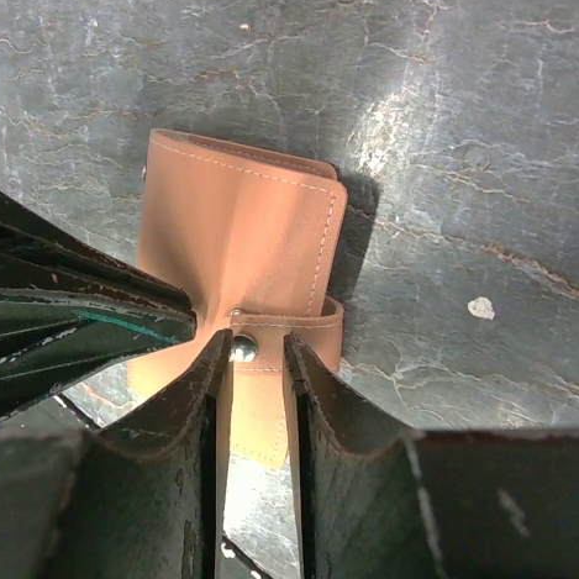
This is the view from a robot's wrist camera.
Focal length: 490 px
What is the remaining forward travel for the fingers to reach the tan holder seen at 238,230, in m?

Estimated 0.028 metres.

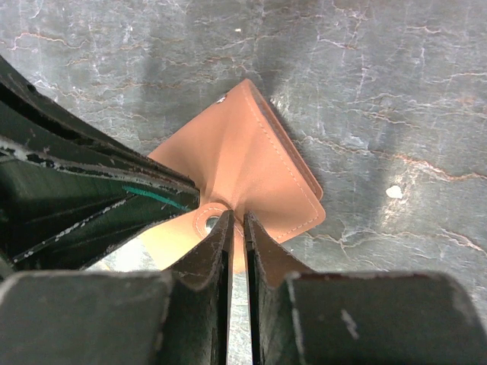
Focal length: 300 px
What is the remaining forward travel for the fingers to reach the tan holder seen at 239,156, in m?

Estimated 0.024 metres.

